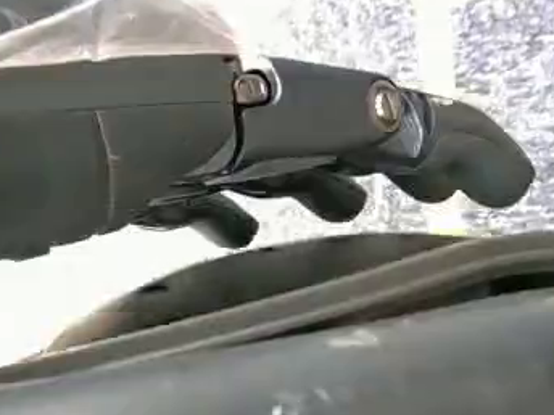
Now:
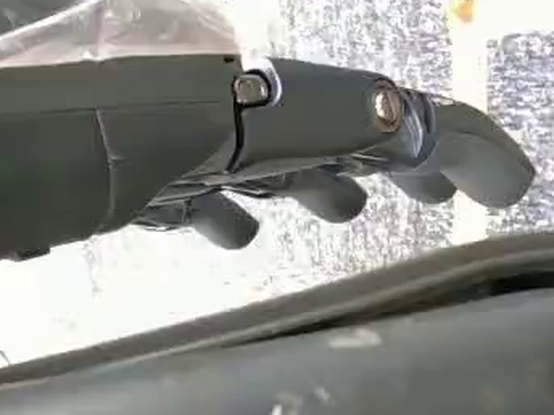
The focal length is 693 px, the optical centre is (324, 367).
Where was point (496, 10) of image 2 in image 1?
out of view
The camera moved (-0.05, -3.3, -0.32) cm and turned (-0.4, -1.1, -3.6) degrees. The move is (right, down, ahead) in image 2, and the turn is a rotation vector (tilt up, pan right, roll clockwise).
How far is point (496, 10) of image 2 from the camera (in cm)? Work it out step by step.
In image 1: out of view, so can't triangulate
Estimated depth ~ 73.0 cm
